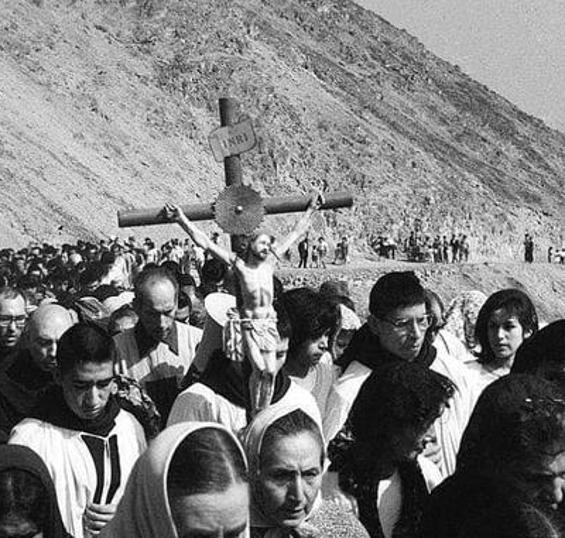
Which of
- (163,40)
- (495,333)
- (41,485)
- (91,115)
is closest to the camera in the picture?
(41,485)

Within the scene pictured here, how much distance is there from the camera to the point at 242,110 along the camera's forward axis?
4752 cm

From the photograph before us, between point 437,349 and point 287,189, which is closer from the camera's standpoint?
point 437,349

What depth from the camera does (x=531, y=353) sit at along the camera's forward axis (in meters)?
4.07

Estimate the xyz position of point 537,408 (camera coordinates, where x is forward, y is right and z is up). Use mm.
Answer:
(3202, 705, -386)

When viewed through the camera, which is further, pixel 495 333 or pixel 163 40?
pixel 163 40

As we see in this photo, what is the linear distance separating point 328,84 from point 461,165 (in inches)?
322

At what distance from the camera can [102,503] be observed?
4.00 m

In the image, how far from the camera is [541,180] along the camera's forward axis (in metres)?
65.7

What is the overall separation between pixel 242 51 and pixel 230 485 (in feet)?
167

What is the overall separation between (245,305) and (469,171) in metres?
54.6

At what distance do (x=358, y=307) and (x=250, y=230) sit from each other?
26050 millimetres

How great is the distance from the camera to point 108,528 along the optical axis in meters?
2.67

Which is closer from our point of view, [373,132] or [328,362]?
[328,362]

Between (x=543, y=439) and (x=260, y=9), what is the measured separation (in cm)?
5979

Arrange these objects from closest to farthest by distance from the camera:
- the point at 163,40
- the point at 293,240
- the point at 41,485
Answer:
the point at 41,485 < the point at 293,240 < the point at 163,40

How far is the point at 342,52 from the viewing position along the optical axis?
63.6 meters

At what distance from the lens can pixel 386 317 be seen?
471 centimetres

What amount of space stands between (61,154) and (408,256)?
15563 mm

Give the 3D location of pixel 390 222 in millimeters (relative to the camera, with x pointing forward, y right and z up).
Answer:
(48777, 4601, 1990)

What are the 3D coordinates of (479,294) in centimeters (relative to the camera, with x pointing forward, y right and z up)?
(755, 129, -17)

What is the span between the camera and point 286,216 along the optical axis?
42753mm

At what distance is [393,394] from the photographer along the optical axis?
11.4ft
